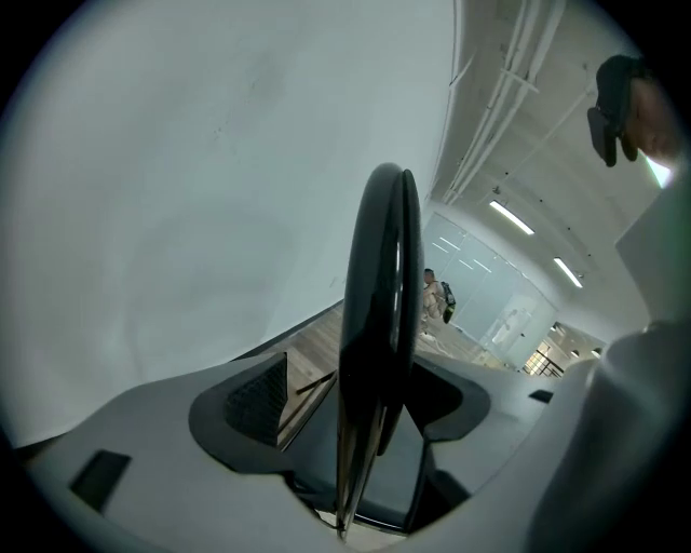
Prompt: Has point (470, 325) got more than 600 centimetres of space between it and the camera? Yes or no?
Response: No

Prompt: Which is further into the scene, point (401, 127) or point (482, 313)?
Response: Point (482, 313)

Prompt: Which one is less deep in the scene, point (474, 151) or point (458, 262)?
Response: Point (474, 151)

